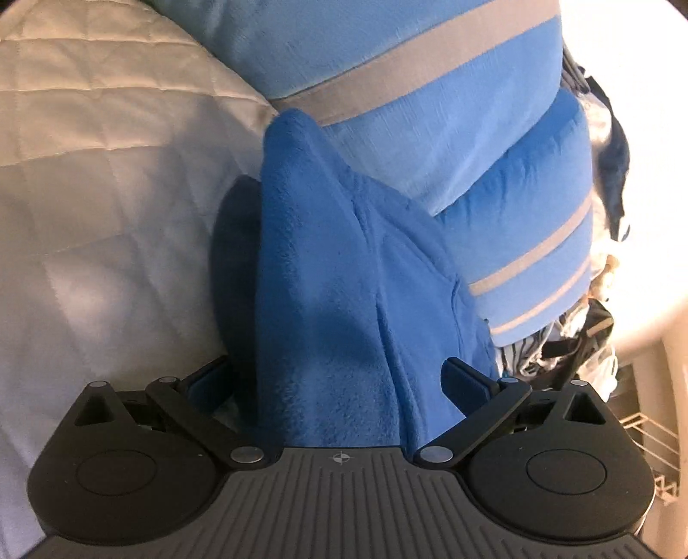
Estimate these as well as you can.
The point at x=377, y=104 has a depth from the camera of 21 cm.
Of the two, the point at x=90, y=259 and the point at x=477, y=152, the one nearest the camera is the point at x=90, y=259.
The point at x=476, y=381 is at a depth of 10 cm.
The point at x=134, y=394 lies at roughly 8 cm from the camera.
